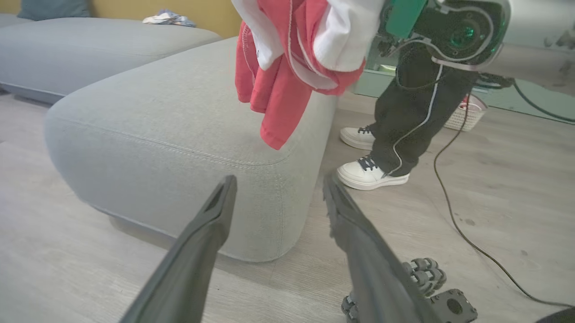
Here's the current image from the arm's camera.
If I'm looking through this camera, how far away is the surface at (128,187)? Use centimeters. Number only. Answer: 39.6
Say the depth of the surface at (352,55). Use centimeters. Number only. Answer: 16.4
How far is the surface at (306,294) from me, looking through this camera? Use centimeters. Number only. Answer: 49.3
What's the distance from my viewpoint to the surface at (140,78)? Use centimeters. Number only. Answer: 47.4
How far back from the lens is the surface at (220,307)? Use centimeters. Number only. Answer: 45.8
